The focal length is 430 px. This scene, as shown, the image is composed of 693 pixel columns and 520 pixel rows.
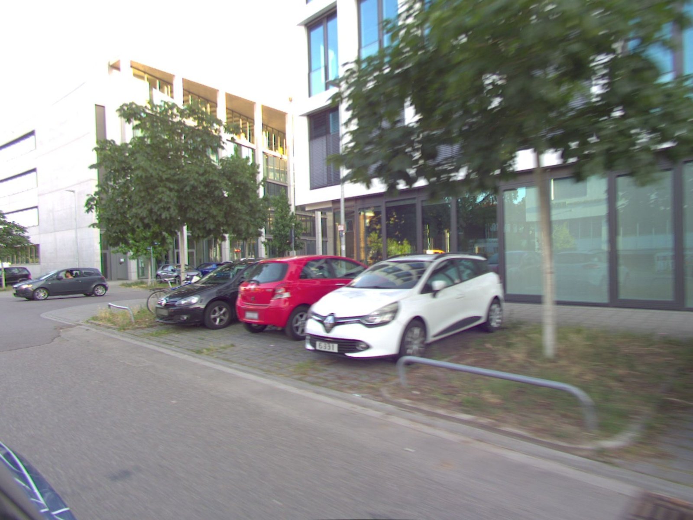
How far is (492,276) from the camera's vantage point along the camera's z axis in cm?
773

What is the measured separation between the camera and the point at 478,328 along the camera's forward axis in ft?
24.8

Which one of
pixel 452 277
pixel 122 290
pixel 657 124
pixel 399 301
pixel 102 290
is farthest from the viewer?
pixel 122 290

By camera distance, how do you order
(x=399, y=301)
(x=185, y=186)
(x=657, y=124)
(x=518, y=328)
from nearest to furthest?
(x=657, y=124) < (x=399, y=301) < (x=518, y=328) < (x=185, y=186)

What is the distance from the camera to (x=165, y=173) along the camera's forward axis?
11.4 metres

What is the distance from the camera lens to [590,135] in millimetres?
4533

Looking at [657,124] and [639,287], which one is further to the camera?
[639,287]

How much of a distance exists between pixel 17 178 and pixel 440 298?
52246 millimetres

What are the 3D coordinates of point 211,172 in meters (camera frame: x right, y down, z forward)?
(-3.65, -2.30, 11.88)

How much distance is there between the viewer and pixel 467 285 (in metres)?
7.01

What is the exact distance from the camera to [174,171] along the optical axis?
461 inches

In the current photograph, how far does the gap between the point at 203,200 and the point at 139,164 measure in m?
1.98

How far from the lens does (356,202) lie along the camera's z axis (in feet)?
50.1

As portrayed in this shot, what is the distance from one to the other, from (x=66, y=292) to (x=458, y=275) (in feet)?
70.9

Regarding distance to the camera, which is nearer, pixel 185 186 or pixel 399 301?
pixel 399 301

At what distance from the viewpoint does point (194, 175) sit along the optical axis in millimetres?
11667

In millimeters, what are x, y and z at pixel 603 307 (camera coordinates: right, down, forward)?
(5838, 1056, 9533)

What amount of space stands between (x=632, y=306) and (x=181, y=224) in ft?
37.0

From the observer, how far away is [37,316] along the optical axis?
1521 cm

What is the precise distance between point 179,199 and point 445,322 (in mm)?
8123

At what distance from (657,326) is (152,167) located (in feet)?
37.2

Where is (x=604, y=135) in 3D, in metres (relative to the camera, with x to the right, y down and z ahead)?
(2.71, -1.27, 4.41)

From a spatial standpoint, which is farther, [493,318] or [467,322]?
[493,318]
